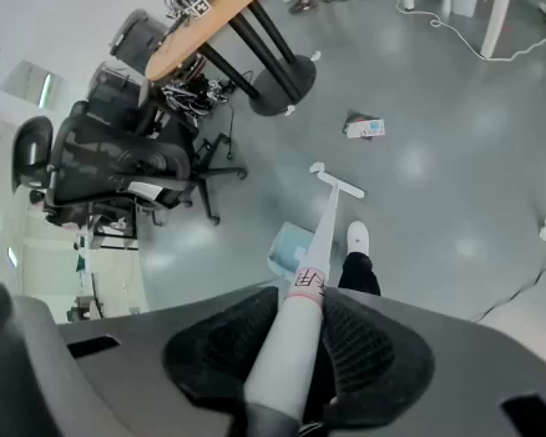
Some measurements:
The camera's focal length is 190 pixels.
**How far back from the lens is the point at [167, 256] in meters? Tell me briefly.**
1.83 m or so.

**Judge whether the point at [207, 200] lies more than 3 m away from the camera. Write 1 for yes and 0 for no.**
0

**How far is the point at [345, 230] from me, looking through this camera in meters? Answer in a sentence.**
It's roughly 0.93 m from the lens.

